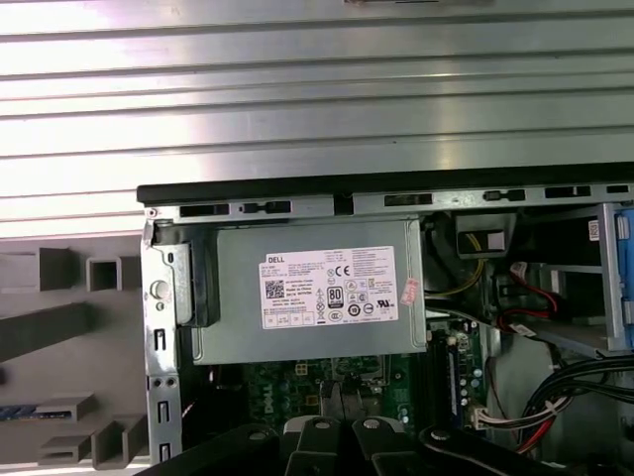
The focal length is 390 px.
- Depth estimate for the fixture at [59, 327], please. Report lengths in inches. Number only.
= 13.1
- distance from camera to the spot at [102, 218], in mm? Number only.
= 380
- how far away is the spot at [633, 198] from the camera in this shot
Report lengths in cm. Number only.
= 22.1
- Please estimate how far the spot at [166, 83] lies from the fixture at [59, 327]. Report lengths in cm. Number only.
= 24.7
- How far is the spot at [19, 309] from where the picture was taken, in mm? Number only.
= 369
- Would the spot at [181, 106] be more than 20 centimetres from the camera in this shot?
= yes
